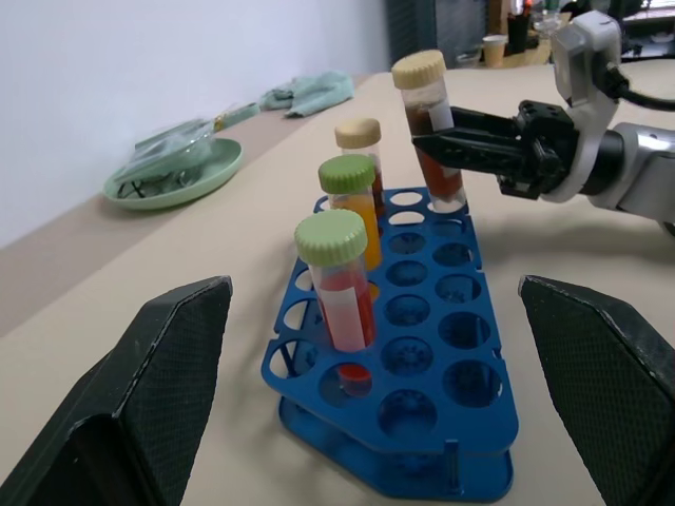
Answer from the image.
Please report the distance between the lens and the blue rack at <422, 349>. No need to be exact. From where the picture was taken, the blue rack at <422, 349> is about 9 inches away.
Is the dark brown tube at <427, 127> at less than 4 inches from the camera? Write 1 for yes and 0 for no. 0
What's the distance from my viewpoint to the point at <649, 157>? No need to be exact. The picture puts the point at <649, 157> at a depth of 11 inches.
What's the distance to the point at <261, 274> from the camera position? No need to be exact. The camera is separated from the point at <261, 274> by 15 inches.
The point at <134, 158> is how far from the camera? No need to be exact. From the viewpoint of this photo, the point at <134, 158> is 23 inches away.
